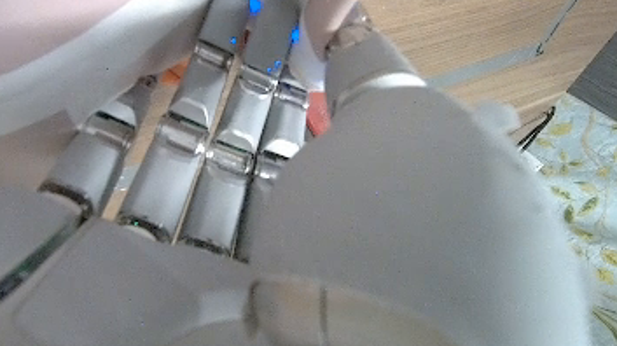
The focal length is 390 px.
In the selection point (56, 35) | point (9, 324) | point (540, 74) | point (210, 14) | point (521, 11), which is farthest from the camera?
point (540, 74)

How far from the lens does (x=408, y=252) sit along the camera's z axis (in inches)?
2.42

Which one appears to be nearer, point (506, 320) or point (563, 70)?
point (506, 320)

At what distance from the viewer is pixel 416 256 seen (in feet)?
0.200

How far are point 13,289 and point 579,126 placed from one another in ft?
3.054

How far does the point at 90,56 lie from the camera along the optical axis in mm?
110

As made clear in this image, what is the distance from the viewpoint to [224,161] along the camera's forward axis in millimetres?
111

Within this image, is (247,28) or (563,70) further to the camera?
(563,70)

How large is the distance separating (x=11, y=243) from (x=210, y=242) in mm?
48

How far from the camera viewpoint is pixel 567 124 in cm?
81.7

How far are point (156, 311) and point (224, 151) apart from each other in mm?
60

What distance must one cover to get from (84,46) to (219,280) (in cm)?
8.6

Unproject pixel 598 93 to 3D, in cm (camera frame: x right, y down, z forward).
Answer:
(107.7, -28.8, 171.7)

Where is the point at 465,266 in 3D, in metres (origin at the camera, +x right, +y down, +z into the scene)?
(0.021, 0.012, 0.060)

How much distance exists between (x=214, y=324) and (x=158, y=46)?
95mm

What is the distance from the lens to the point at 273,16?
5.08 inches

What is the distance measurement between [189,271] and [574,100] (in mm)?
937

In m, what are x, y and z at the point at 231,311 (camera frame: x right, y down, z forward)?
(-0.013, 0.021, 0.063)

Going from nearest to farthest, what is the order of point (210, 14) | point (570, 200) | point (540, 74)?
1. point (210, 14)
2. point (540, 74)
3. point (570, 200)

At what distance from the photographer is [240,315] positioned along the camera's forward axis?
0.205 feet

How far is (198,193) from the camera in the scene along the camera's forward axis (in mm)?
104

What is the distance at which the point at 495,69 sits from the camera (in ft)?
1.479
